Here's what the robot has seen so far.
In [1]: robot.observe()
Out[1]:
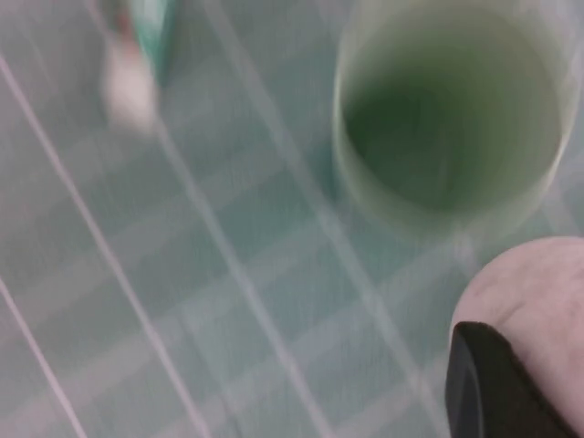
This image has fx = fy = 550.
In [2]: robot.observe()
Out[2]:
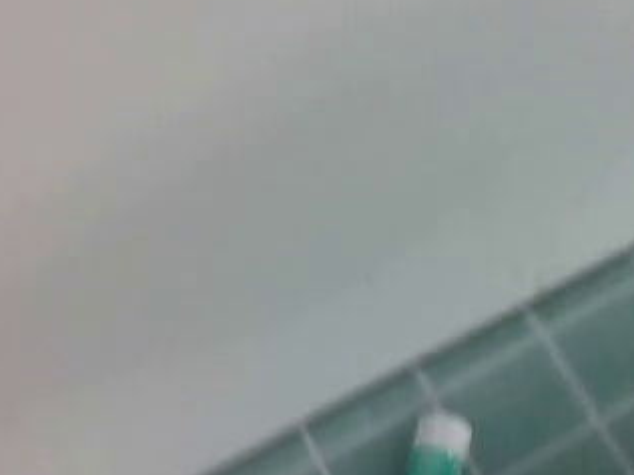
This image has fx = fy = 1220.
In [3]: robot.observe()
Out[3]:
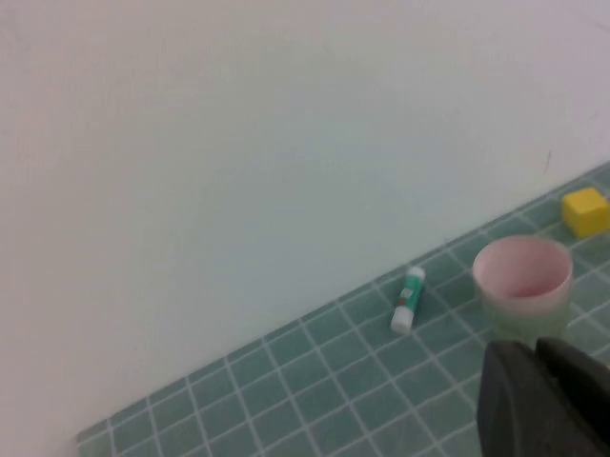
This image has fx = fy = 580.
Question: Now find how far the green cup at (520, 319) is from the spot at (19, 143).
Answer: Approximately 43.1 cm.

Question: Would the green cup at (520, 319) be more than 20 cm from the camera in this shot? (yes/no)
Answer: Yes.

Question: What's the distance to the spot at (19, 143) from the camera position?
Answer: Approximately 45.6 cm.

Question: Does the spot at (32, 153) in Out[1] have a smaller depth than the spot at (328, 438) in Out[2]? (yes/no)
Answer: Yes.

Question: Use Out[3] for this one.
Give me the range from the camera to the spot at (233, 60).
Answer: Approximately 48.1 cm.

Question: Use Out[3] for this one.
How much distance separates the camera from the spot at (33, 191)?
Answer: Approximately 48.3 cm.

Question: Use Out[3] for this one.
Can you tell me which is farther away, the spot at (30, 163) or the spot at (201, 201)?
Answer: The spot at (201, 201).

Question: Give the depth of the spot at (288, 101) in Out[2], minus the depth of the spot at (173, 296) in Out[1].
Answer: 4.7 cm.

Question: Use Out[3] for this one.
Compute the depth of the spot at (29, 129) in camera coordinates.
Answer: Approximately 45.3 cm.

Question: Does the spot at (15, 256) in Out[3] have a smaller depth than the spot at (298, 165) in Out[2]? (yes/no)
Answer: No.

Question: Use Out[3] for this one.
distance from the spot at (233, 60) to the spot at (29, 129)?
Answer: Approximately 16.9 cm.

